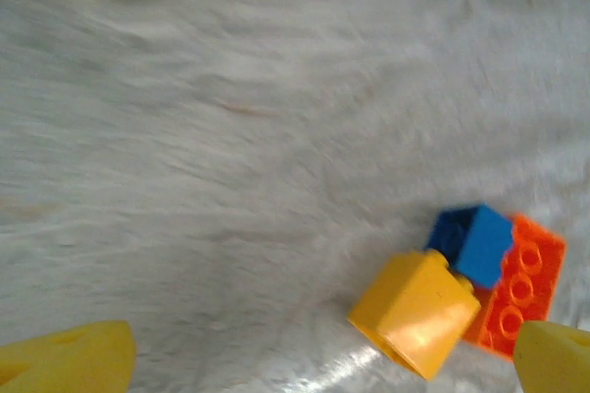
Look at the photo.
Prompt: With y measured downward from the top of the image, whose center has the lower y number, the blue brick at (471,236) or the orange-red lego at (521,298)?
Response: the blue brick

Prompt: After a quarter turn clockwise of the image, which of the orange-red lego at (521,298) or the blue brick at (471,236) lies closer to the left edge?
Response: the orange-red lego

